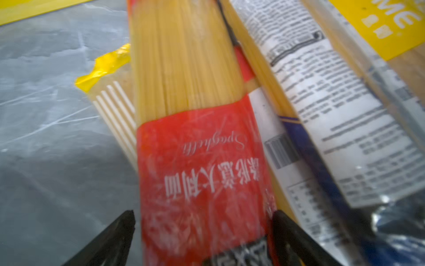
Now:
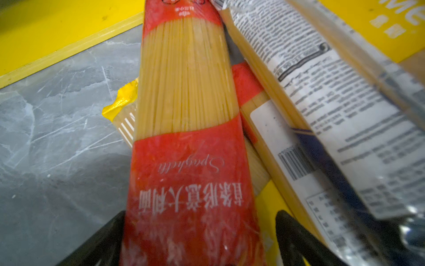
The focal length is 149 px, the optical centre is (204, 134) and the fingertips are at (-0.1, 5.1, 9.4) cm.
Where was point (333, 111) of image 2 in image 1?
[322, 100]
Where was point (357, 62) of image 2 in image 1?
[348, 54]
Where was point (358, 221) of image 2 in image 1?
[334, 210]
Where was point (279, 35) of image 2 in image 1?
[275, 18]
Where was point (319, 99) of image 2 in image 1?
[310, 87]
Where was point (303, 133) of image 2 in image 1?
[290, 122]
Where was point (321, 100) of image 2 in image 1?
[311, 88]
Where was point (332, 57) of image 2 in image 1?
[325, 46]
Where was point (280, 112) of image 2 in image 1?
[269, 100]
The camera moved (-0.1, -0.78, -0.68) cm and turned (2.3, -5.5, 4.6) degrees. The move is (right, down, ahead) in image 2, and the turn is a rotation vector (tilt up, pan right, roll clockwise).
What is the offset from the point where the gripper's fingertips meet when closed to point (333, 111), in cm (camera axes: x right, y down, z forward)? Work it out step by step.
Same point in image 1: (322, 100)
Lens distortion: small
With the camera's turn undone = (322, 100) rotated by (-2.3, 5.5, -4.6) degrees = (343, 93)
Disparity in y = 93 - 111 = -18 px
Pixels from centre = 93 - 134 = -41 px
Depth = (focal length · move down - pixels from centre · move ahead) / disparity = (149 · (-0.78) - (-41) · (-0.68)) / (-18) = (-116.22 - 27.88) / (-18) = -144.1 / (-18) = 8.0 cm
Right of the camera = (x - centre x) · depth / focal length = (333 - 204) · 8.0 / 149 = 6.9 cm
Down from the camera = (y - centre y) · depth / focal length = (111 - 134) · 8.0 / 149 = -1.2 cm
Offset = (right, down, depth) - fingertips = (6.9, -1.2, 8.0) - (-0.1, 5.1, 9.4) = (7.0, -6.3, -1.4) cm
Is that point where the fingertips would close? no
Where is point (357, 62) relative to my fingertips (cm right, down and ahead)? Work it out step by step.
Same point in image 1: (348, 54)
Lens distortion: small
With the camera's turn undone = (348, 54) rotated by (-2.3, 5.5, -4.6) degrees = (367, 41)
Disparity in y = 41 - 62 = -21 px
Pixels from centre = 41 - 134 = -93 px
Depth = (focal length · move down - pixels from centre · move ahead) / disparity = (149 · (-0.78) - (-93) · (-0.68)) / (-21) = (-116.22 - 63.24) / (-21) = -179.46 / (-21) = 8.5 cm
Right of the camera ≈ 8.8 cm
Down from the camera ≈ -3.8 cm
Offset = (right, down, depth) - fingertips = (8.8, -3.8, 8.5) - (-0.1, 5.1, 9.4) = (8.9, -8.9, -0.9) cm
Is that point where the fingertips would close? no
